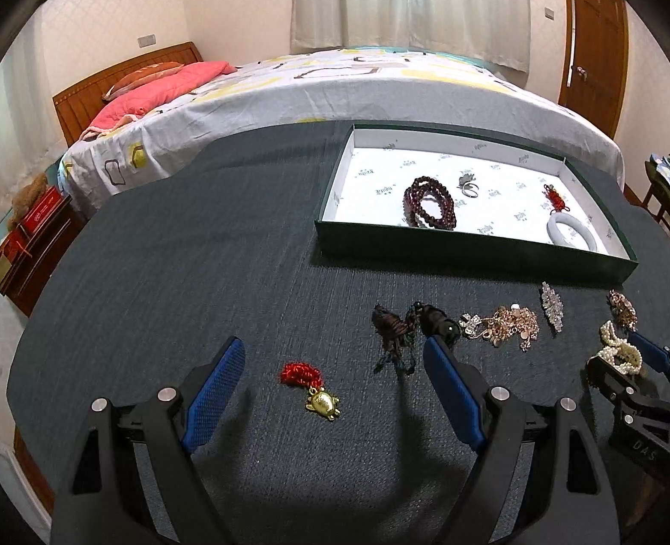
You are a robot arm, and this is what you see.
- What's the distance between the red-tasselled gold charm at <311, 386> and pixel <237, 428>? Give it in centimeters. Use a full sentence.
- The 3D distance between the red-tasselled gold charm at <311, 386> and pixel <237, 428> comes to 5.2 centimeters.
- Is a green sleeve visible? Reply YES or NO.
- NO
